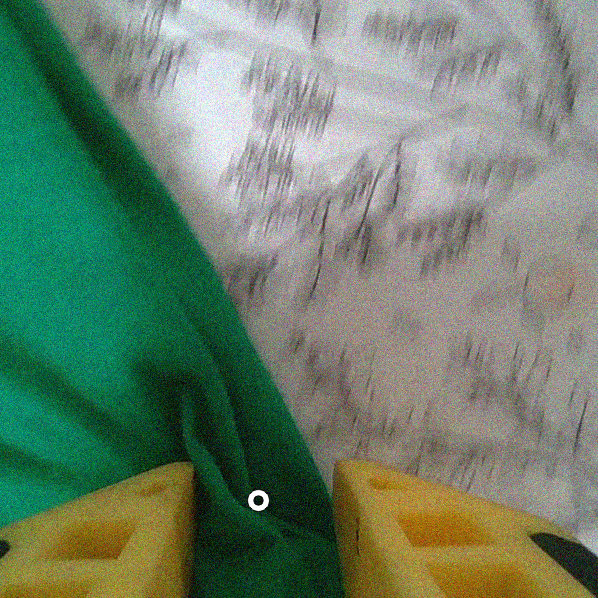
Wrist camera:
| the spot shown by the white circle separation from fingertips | 0.2 in |
